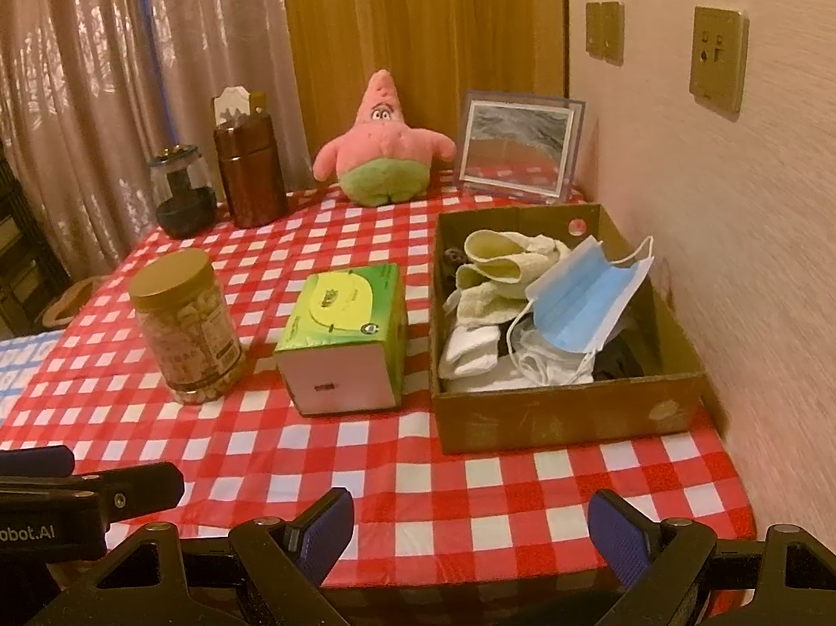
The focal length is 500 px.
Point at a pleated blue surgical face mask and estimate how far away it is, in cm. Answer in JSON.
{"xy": [577, 302], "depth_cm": 42.0}
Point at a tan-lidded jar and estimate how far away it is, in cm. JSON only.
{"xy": [176, 296], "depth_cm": 39.3}
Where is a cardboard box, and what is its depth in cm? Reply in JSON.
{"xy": [342, 347], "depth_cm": 38.3}
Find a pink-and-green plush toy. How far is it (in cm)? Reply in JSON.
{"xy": [382, 162], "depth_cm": 72.7}
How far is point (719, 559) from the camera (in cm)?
8.2
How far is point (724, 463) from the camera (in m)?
0.36
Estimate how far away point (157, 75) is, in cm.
130.5
